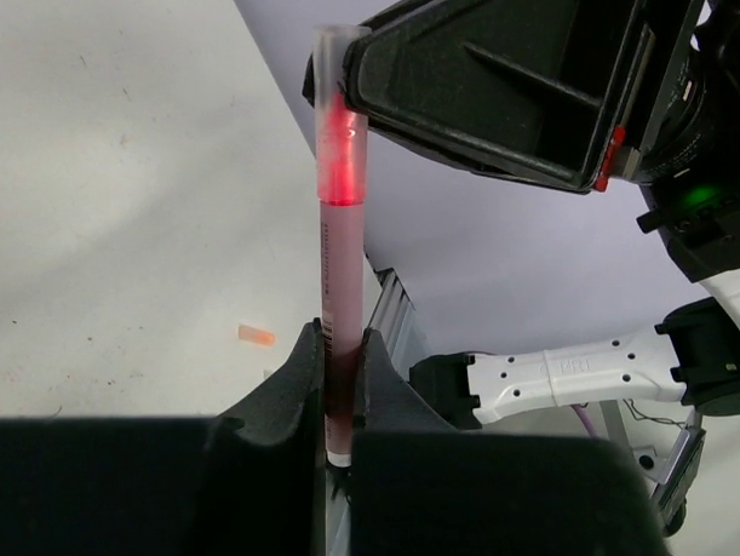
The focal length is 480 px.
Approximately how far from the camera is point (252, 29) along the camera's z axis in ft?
2.148

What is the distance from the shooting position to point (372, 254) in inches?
31.35

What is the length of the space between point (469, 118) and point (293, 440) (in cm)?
9.3

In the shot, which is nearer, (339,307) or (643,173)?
(339,307)

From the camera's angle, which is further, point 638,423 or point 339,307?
point 638,423

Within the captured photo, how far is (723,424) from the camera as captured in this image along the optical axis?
81.8 cm

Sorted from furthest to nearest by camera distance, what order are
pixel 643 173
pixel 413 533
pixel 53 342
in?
pixel 53 342 > pixel 643 173 > pixel 413 533

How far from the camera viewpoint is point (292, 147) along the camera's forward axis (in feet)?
2.038

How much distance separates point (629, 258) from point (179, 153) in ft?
2.048

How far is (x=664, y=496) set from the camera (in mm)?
620

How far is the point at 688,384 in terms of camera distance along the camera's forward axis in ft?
1.369

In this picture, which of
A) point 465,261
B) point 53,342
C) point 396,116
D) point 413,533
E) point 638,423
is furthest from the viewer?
point 638,423

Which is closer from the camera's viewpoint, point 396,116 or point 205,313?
point 396,116

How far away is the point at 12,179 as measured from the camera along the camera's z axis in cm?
29.0

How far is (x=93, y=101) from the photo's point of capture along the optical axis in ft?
1.181

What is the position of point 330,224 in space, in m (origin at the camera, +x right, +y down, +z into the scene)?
(-0.009, -0.013, 0.112)

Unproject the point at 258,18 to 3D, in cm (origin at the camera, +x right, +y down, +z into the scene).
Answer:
(-15.3, -35.6, 64.8)

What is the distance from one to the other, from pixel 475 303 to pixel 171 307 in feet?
1.784

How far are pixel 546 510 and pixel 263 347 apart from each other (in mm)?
447

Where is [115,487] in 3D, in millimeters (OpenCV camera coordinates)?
(-17, 14, 31)

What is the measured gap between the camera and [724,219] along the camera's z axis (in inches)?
8.73

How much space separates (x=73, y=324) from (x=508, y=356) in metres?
0.394

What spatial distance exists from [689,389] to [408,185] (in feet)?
1.465
